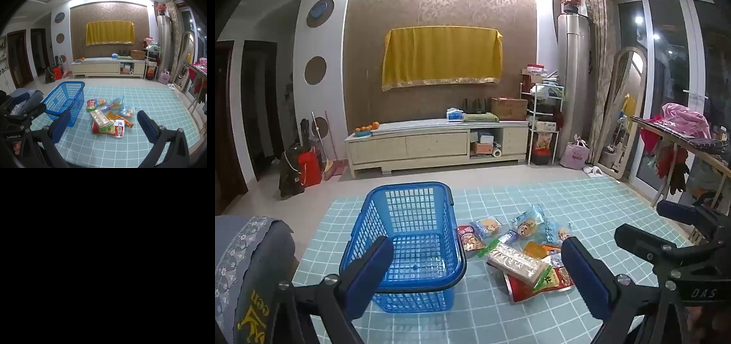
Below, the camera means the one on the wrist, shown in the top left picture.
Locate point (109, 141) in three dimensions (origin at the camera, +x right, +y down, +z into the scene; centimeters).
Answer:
(2.3, 22.1, 27.1)

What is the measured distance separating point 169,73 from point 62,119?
2.058m

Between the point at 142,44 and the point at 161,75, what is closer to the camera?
the point at 161,75

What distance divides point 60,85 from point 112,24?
5.813ft

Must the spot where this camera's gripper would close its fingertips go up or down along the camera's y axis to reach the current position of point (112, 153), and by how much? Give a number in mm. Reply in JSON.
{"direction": "down", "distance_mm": 213}

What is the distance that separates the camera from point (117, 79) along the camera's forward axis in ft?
5.624

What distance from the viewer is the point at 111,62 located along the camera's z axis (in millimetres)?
1613

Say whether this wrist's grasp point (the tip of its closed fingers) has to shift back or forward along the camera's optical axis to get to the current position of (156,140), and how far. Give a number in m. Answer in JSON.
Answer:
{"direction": "back", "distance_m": 0.077}

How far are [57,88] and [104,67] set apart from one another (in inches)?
54.13

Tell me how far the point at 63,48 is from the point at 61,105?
1.993 meters

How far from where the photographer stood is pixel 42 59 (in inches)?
108.96

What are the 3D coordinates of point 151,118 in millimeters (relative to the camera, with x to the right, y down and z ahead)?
(258, 163, 349)

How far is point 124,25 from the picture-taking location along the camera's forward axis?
1.356m

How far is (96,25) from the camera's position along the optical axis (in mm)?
1417

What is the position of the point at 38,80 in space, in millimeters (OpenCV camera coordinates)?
(-2199, -253, 1998)

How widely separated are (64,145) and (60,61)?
2262 millimetres

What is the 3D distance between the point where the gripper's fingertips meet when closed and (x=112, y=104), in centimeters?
29.0

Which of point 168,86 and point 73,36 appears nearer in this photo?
point 168,86

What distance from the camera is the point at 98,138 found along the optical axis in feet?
0.945

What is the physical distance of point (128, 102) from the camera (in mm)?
468

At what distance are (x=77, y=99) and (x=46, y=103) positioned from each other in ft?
0.564

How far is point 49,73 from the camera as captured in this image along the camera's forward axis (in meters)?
1.651

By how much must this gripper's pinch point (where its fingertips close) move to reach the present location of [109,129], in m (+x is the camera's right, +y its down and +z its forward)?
(0.022, 0.138, 0.167)

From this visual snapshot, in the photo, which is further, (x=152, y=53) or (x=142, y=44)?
(x=142, y=44)

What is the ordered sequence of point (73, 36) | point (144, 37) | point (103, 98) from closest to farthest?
point (103, 98) → point (144, 37) → point (73, 36)

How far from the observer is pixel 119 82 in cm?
157.9

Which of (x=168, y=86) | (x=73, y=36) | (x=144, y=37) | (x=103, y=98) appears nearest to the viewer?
(x=103, y=98)
